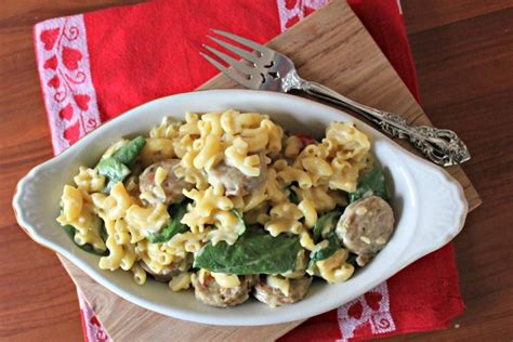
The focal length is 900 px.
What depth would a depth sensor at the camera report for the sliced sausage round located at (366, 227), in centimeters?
50.1 centimeters

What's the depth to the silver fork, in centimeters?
53.9 centimeters

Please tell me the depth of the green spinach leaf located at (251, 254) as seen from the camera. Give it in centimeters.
49.5 centimeters

